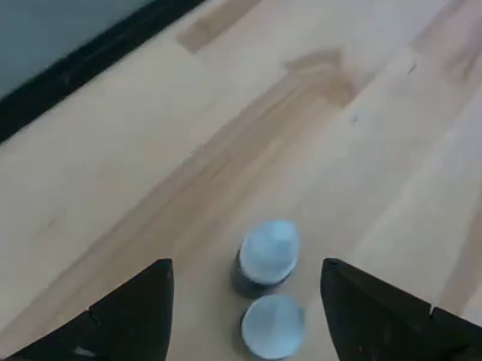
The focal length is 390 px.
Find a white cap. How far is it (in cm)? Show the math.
Location: (272, 241)
Opposite edges: (240, 252), (297, 252)
Size in the image = 297 − 240 = 57 px
Real size ≈ 1.7 cm
Distance from the camera = focal length × real size ÷ size in the image = 390 × 1.7 ÷ 57 = 11.6 cm
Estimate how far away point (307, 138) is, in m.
0.179
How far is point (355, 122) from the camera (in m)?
0.184
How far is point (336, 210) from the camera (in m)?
0.164
